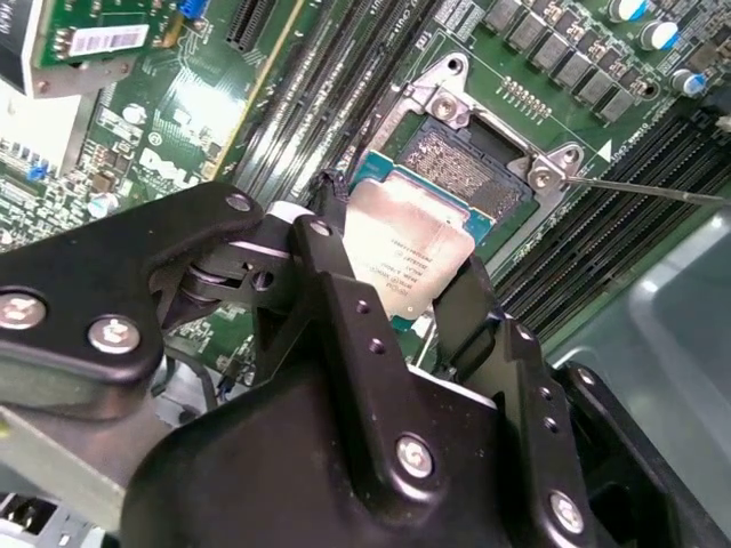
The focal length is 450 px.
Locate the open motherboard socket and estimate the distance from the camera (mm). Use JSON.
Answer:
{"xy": [475, 172], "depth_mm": 176}

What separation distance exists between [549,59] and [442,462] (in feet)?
0.46

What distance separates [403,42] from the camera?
0.16 metres

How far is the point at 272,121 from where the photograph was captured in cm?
17.1

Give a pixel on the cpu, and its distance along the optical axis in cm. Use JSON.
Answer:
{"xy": [408, 246], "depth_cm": 14.7}

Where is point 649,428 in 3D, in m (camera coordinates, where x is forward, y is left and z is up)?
(0.158, -0.101, -0.056)

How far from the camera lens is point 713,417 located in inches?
5.62

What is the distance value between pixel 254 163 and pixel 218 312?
0.08 m

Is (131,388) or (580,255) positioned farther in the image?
(580,255)

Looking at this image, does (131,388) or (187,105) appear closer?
(131,388)

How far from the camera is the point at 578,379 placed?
4.56 inches

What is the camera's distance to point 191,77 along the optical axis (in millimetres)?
169

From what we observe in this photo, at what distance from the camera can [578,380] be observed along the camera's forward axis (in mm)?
116

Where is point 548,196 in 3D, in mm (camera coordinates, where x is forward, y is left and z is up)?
(180, -74, 29)

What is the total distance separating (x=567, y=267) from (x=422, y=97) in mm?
95

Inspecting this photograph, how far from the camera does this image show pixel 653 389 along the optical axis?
0.17m

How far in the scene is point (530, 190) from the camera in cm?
17.7
